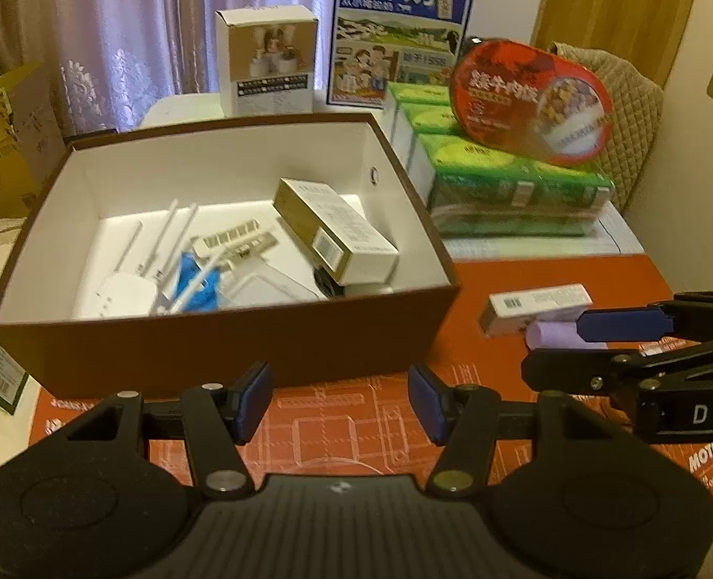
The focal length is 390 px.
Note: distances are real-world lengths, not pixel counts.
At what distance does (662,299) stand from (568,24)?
1.965 feet

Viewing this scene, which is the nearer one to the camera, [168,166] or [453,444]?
[453,444]

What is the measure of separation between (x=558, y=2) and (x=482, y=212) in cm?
58.7

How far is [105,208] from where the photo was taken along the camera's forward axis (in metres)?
0.395

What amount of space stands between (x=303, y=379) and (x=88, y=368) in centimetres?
17.2

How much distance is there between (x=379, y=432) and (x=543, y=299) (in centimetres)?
20.7

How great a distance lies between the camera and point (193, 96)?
24.76 inches

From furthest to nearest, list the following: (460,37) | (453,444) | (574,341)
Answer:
1. (460,37)
2. (574,341)
3. (453,444)

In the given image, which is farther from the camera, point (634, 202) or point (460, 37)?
point (634, 202)

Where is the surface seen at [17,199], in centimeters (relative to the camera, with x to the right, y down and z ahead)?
(-97.1, -24.8, 77.5)

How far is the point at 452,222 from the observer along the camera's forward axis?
0.428 m

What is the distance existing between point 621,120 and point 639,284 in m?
0.555

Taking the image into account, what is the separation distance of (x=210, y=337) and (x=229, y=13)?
0.486 m

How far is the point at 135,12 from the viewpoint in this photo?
1014 millimetres

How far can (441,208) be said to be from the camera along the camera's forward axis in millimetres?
404

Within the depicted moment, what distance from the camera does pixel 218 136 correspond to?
1.212 feet

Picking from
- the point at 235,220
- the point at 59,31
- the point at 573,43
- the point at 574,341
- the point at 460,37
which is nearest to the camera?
the point at 574,341

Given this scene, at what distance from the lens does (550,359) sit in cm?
14.5

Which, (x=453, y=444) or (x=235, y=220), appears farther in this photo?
(x=235, y=220)

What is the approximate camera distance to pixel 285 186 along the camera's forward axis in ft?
1.299

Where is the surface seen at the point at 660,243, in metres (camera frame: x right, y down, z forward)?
(0.878, -0.121, 0.860)

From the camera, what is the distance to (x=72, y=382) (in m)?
0.245

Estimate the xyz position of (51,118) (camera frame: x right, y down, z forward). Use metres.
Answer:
(-0.949, -0.528, 0.843)
